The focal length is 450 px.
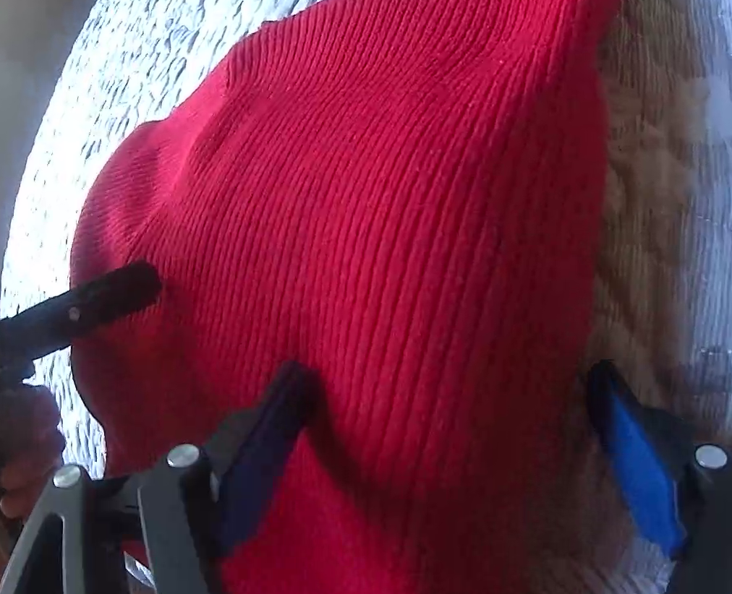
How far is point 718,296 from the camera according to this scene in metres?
0.100

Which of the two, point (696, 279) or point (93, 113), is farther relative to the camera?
point (93, 113)

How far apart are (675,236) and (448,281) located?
74mm

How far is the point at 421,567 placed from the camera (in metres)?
0.107

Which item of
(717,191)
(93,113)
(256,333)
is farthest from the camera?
(93,113)

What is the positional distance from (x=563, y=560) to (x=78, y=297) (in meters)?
0.210

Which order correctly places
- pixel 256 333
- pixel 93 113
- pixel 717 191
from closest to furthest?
pixel 717 191, pixel 256 333, pixel 93 113

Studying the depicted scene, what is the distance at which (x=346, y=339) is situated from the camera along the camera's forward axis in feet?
0.388

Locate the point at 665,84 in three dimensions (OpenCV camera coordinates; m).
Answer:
(0.099, -0.072, 0.113)

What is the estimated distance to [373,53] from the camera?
0.153 metres

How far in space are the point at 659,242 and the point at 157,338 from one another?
195 millimetres

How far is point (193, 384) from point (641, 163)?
182mm

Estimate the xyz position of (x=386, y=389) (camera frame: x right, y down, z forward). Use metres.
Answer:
(0.005, 0.023, 0.109)

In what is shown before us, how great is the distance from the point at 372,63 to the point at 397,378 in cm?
11.6

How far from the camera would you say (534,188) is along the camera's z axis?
10.4 cm

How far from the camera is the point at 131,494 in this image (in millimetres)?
77

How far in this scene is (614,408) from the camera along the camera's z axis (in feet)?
0.316

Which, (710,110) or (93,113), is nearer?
(710,110)

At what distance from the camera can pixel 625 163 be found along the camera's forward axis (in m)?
0.120

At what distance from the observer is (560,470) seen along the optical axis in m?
0.124

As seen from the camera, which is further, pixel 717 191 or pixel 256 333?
pixel 256 333

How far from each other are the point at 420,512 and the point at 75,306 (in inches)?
6.11

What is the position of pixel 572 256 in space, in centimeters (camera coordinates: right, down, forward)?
(5.4, -1.0, 10.8)
